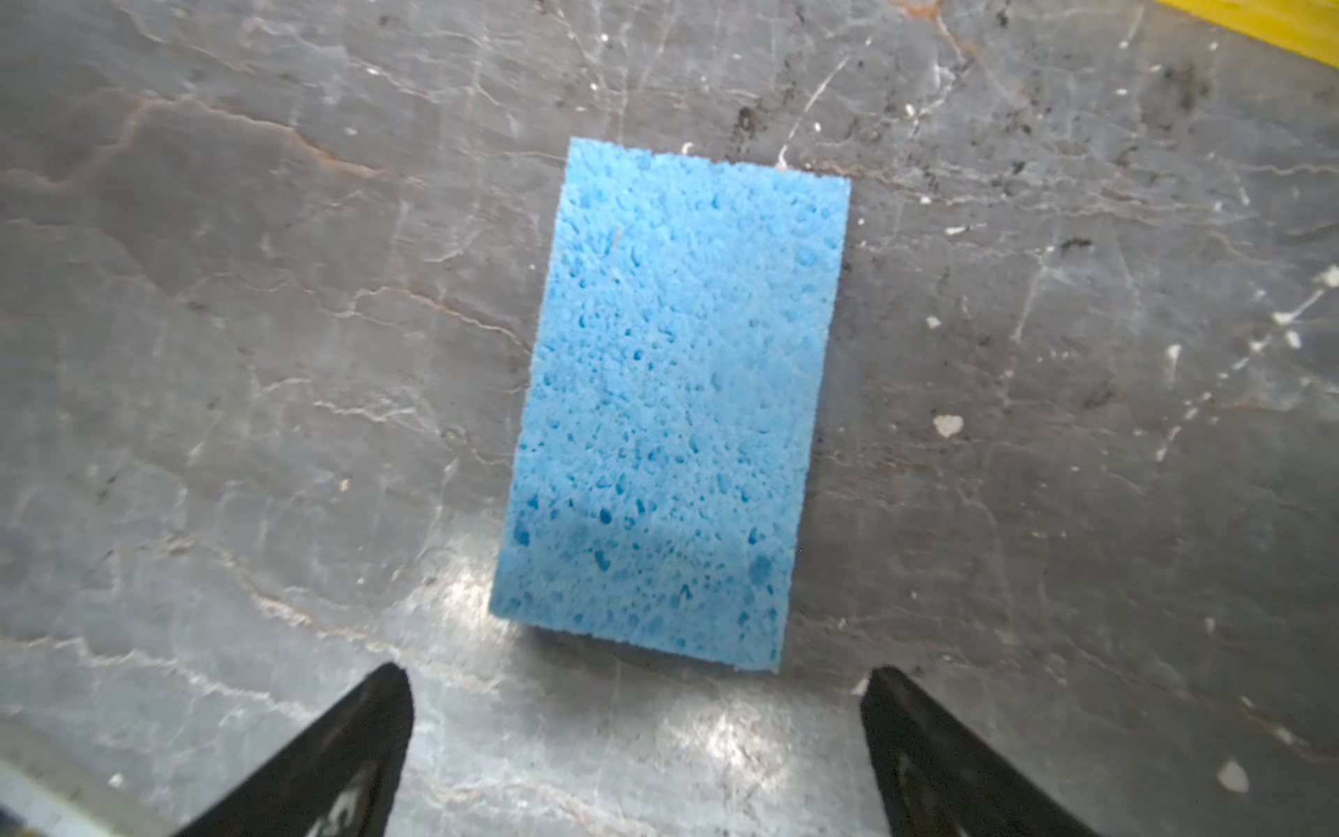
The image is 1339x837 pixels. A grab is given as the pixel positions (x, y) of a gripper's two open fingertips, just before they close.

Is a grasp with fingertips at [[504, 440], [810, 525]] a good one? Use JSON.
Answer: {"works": true}

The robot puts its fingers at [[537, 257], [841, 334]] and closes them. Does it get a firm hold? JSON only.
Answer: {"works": true}

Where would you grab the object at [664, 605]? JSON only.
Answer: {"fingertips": [[513, 368], [832, 429]]}

